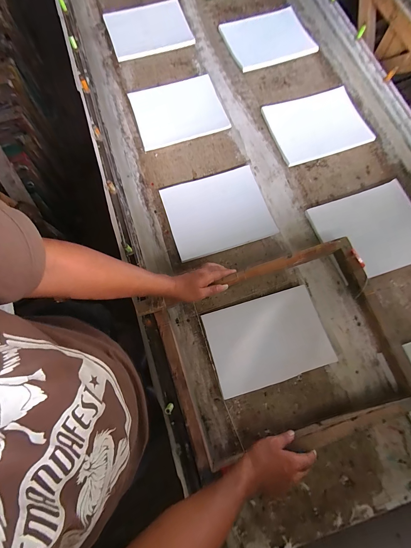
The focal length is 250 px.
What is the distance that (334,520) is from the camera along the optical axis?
1.655 feet

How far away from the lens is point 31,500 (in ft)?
0.722

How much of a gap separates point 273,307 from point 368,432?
0.331m

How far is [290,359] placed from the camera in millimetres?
565

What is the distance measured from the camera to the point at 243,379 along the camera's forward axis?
0.571 meters

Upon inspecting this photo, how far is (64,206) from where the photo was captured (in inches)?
55.62

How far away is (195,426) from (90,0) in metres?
1.348

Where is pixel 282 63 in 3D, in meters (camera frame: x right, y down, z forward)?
(0.245, -0.672, 0.792)

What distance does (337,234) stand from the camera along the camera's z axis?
2.090 ft

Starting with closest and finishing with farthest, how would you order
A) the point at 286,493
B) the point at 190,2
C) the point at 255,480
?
1. the point at 255,480
2. the point at 286,493
3. the point at 190,2

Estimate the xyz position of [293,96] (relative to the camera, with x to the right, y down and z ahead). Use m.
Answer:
(0.270, -0.547, 0.765)

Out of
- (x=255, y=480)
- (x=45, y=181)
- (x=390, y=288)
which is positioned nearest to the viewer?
(x=255, y=480)

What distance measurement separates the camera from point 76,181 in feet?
4.488

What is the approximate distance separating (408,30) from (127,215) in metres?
1.232

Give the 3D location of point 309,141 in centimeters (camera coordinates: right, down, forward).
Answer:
(30.3, -38.6, 72.5)

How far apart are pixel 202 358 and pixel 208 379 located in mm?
50

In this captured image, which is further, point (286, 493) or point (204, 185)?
point (204, 185)

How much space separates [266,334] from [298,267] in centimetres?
19.2

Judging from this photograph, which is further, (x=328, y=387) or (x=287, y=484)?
(x=328, y=387)

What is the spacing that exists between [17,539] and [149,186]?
68.8cm

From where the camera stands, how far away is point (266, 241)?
65.4 cm

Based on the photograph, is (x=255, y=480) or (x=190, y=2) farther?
(x=190, y=2)

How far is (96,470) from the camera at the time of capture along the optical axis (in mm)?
301
